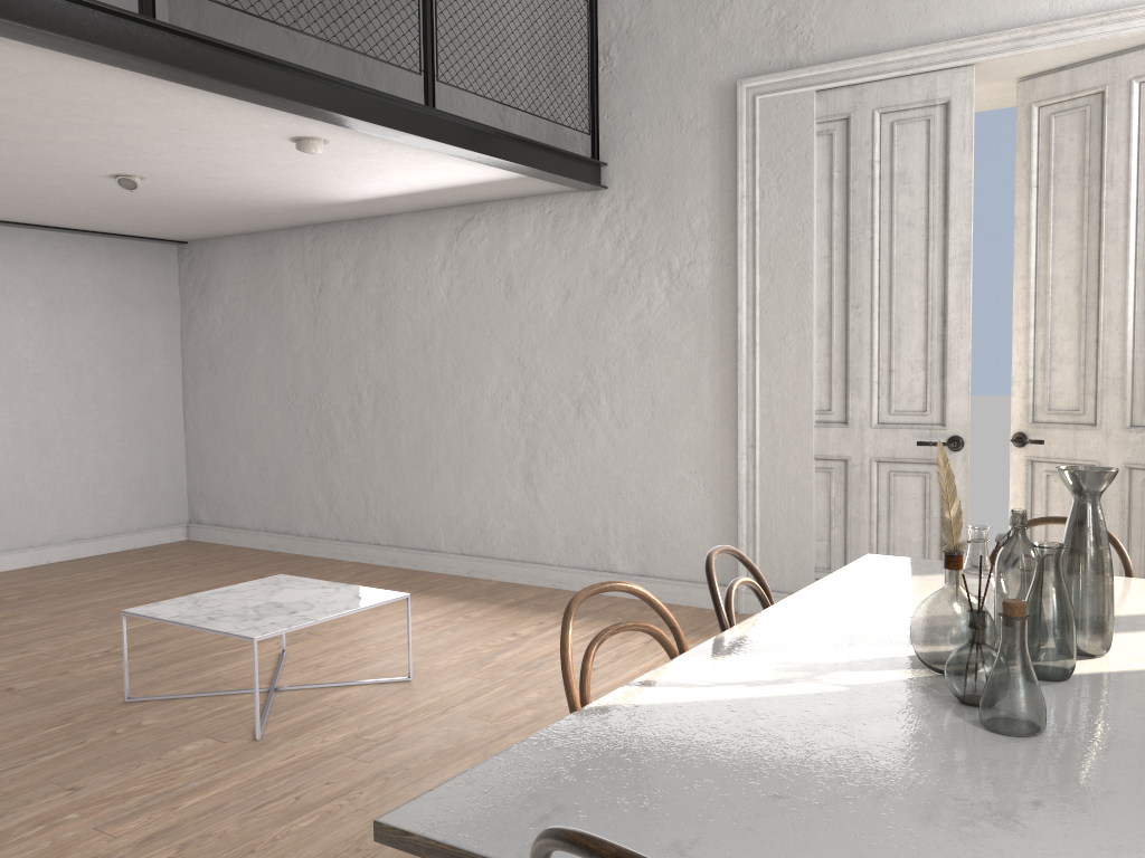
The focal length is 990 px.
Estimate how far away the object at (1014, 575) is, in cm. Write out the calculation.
Edge pixels: (1011, 510), (999, 642)
Physical size ≈ 27.2 cm
Size in the image = √((1011 − 999)² + (642 − 510)²) = 133 px
Distance from the camera = focal length × physical size ÷ size in the image = 990 × 27.2 ÷ 133 = 202.5 cm
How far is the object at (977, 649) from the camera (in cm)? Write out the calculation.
Edge pixels: (990, 563), (965, 703)
Physical size ≈ 25.2 cm
Size in the image = √((990 − 965)² + (703 − 563)²) = 142 px
Distance from the camera = focal length × physical size ÷ size in the image = 990 × 25.2 ÷ 142 = 175.7 cm
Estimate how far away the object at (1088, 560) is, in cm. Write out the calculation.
Edge pixels: (1088, 465), (1082, 654)
Physical size ≈ 38.9 cm
Size in the image = √((1088 − 1082)² + (654 − 465)²) = 189 px
Distance from the camera = focal length × physical size ÷ size in the image = 990 × 38.9 ÷ 189 = 203.8 cm
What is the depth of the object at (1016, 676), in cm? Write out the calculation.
Edge pixels: (1013, 598), (1012, 736)
Physical size ≈ 22.6 cm
Size in the image = √((1013 − 1012)² + (736 − 598)²) = 138 px
Distance from the camera = focal length × physical size ÷ size in the image = 990 × 22.6 ÷ 138 = 162.1 cm
